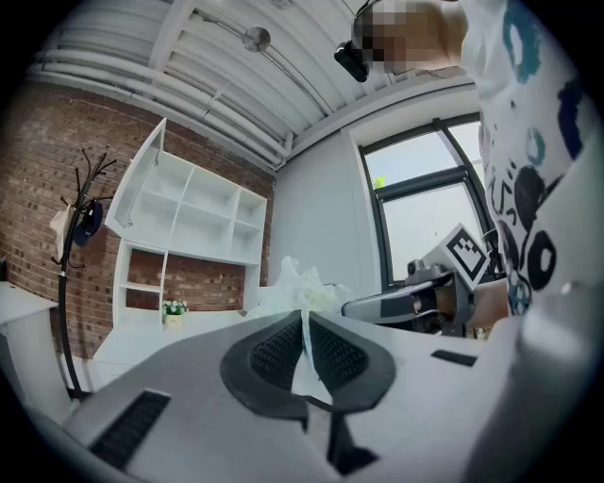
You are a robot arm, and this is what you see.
[request] Calculate the distance from the point at 412,131 to the point at 311,209. I need it in centimeters. Tell me briefly.
[reply] Looks like 145.1 centimetres.
[request] what depth is the point at 311,209 at
I need it in centimeters. Tell me briefly.
[reply] 139.4 centimetres from the camera.
[request] Please determine how far apart the point at 172,233 and the point at 323,360 are. I need it in centimeters. Tell me briefly.
[reply] roughly 105.4 centimetres
[request] Depth of the point at 183,229 from the viewer in centimeters? Tell me briefly.
[reply] Depth: 95.2 centimetres.
[request] Is the point at 172,233 or the point at 323,360 the nearer one? Tell me briefly.
[reply] Going with the point at 323,360.
[request] Work out how far the point at 412,131 is from the camera's viewpoint. I need it in centimeters. Tell me briefly.
[reply] 107.9 centimetres from the camera.
[request] Where along the depth axis is the point at 252,287, counting from the camera in centimeters? Tell me briefly.
[reply] I'd estimate 119.6 centimetres.
[request] Looking at this photo, what's the depth of the point at 213,271 in centimeters? Tell me briefly.
[reply] About 115.0 centimetres.
